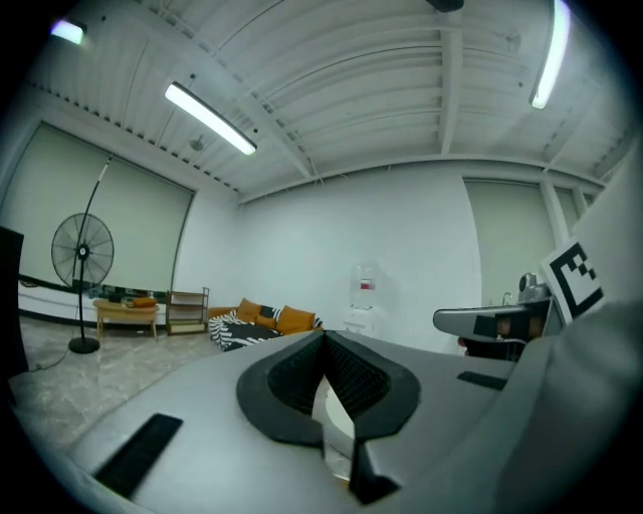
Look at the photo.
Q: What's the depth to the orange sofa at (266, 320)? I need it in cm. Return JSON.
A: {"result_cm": 190.4}
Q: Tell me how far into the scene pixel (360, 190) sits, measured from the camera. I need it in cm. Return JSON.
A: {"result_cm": 189.6}
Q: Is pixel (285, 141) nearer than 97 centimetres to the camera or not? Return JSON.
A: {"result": false}
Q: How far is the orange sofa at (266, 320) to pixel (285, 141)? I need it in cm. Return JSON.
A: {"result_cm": 232.4}
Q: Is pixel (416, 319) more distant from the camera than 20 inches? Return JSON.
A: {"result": true}
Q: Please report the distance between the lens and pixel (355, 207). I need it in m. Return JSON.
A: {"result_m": 1.886}
